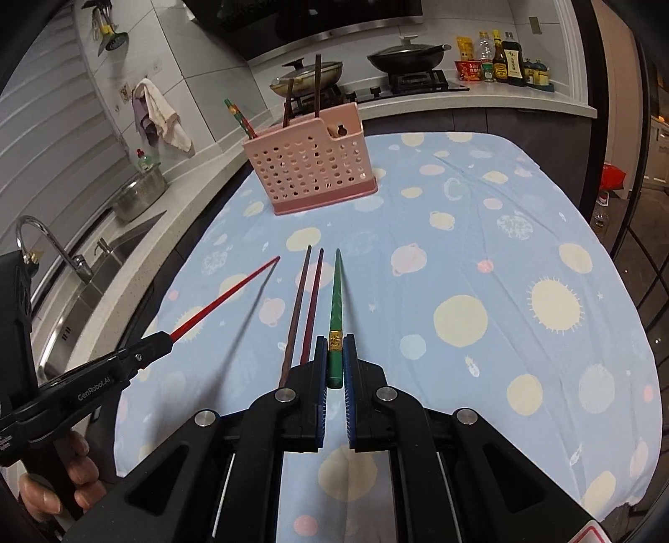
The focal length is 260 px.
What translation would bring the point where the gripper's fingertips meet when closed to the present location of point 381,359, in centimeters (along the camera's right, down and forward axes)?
(3.8, 3.1, 8.5)

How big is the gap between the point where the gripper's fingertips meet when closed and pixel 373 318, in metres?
0.121

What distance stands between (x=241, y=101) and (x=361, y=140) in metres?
0.980

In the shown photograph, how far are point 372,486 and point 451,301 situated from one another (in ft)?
0.580

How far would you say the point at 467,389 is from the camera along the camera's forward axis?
0.565ft

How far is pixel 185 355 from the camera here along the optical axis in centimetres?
28.2

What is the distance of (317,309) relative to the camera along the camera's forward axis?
0.891 ft

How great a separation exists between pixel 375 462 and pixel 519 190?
0.402 metres

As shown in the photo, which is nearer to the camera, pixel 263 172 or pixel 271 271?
pixel 271 271

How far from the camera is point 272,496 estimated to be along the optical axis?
4.0cm

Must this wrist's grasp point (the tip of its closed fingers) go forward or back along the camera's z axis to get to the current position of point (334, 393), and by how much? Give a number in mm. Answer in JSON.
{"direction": "forward", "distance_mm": 77}

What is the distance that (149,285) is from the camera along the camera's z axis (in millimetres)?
401

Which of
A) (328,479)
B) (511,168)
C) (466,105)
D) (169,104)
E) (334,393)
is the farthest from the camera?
(169,104)

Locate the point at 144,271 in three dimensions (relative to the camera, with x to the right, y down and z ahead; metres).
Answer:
(-0.359, -0.018, 0.389)

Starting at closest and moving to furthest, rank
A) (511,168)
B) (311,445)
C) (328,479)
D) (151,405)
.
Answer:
(311,445) < (328,479) < (151,405) < (511,168)

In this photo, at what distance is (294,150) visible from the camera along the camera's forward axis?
1.137 ft

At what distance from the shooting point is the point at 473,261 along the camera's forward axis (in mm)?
252

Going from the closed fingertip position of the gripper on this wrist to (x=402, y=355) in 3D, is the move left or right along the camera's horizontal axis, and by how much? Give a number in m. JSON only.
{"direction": "right", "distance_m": 0.055}

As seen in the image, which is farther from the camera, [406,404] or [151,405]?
[151,405]

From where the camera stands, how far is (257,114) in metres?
1.065

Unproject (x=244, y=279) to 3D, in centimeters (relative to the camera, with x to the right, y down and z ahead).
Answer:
(-12.4, -0.2, 33.6)

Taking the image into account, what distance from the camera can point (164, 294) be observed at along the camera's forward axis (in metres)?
0.427

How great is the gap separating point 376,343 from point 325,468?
0.388ft

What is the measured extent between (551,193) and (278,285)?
1.430ft

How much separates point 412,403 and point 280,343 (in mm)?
205

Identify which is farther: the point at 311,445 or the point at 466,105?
the point at 466,105

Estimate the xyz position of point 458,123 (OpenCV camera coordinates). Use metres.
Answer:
(0.390, -0.504, 0.649)
